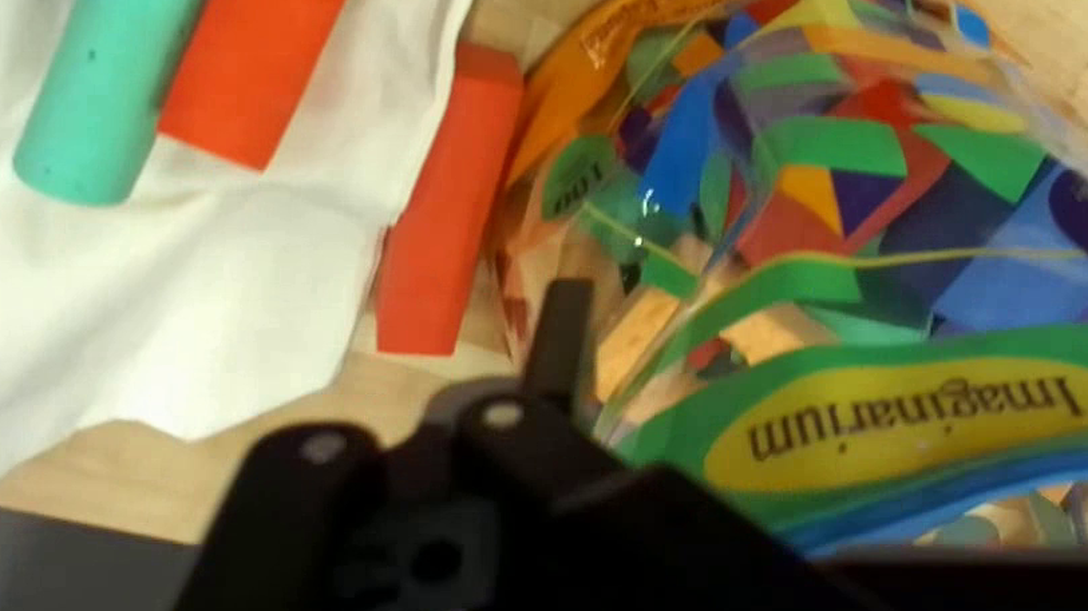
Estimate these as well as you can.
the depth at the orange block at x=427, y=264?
About 43.0 cm.
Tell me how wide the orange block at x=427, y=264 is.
About 3.3 cm.
